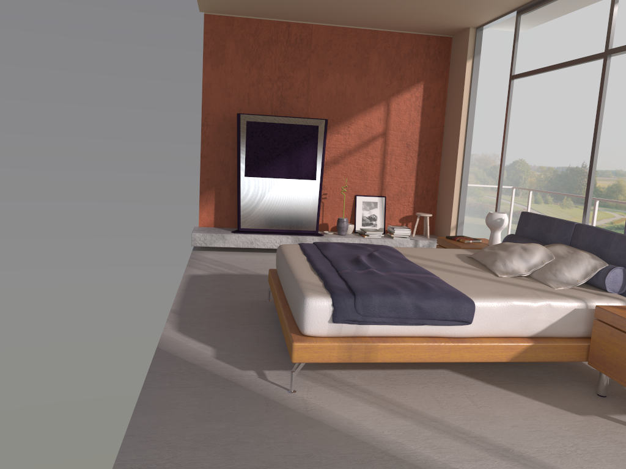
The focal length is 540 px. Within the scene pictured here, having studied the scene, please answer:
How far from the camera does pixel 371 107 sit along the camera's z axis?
7747mm

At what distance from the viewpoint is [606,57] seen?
469 cm

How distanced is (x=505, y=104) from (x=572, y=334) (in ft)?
70.6

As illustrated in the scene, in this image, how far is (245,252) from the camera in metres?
7.39

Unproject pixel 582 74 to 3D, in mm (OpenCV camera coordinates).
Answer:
(10663, -6354, 21467)

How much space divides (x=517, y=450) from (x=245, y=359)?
5.79 feet

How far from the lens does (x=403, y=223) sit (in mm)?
8090

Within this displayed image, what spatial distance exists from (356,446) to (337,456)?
0.13 m

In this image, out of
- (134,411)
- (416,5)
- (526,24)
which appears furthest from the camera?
(526,24)

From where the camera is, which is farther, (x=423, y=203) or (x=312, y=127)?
(x=423, y=203)

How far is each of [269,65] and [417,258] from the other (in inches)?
161

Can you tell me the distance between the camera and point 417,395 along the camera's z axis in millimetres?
3251

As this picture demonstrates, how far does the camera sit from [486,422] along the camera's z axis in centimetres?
296

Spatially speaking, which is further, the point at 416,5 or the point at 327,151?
the point at 327,151

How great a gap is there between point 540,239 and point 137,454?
3.78m

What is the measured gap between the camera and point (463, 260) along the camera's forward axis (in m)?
4.60

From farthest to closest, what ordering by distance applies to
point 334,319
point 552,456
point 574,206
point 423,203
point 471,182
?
point 471,182
point 574,206
point 423,203
point 334,319
point 552,456

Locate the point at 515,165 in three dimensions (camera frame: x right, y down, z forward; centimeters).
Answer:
(863, -296, 2309)

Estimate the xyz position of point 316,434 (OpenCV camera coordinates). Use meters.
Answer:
(0.02, 1.01, 2.73)

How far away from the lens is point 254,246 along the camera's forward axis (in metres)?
7.22

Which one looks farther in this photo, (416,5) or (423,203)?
(423,203)

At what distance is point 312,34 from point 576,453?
6266 millimetres

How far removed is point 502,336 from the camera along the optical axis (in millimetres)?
3425
